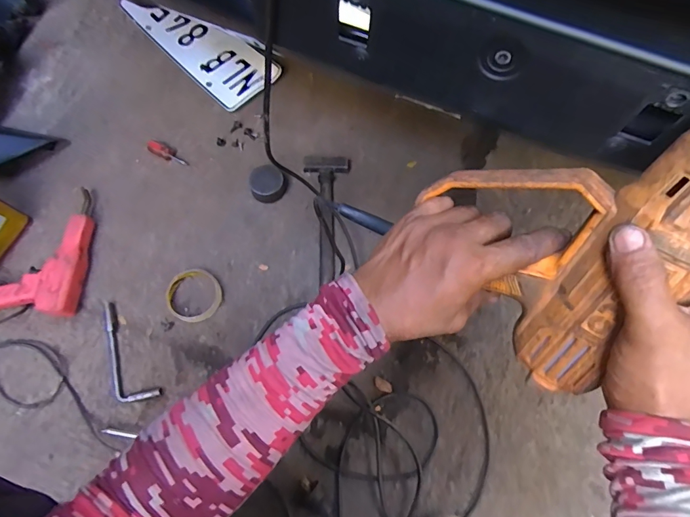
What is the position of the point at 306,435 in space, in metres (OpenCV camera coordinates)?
(-0.060, 0.276, 0.642)

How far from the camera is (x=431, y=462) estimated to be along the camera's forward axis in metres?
0.615

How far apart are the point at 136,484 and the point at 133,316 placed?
1.583 ft

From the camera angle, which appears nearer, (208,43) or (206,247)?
(206,247)

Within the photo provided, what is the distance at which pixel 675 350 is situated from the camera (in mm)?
221

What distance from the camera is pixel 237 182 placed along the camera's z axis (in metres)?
0.748

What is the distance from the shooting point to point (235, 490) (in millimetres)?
281

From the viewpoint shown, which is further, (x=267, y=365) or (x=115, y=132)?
(x=115, y=132)

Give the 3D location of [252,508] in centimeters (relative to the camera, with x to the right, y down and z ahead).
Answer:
(-13.7, 36.8, 60.4)

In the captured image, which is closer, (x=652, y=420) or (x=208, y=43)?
(x=652, y=420)

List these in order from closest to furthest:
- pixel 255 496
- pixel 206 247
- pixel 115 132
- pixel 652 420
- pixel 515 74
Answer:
pixel 652 420
pixel 515 74
pixel 255 496
pixel 206 247
pixel 115 132

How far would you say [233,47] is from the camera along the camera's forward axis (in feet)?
2.763

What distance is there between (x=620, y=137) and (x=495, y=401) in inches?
18.57

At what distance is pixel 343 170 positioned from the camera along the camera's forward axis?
757 mm

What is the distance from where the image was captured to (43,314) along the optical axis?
682mm

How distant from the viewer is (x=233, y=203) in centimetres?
73.9

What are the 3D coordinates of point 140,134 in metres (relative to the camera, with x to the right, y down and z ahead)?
(-0.377, -0.230, 0.759)

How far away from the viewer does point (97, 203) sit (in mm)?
762

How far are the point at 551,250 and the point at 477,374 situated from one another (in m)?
0.422

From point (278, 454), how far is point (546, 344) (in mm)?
207

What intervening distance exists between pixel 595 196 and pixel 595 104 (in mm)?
68

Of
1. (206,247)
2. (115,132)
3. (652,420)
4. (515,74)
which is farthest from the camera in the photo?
(115,132)
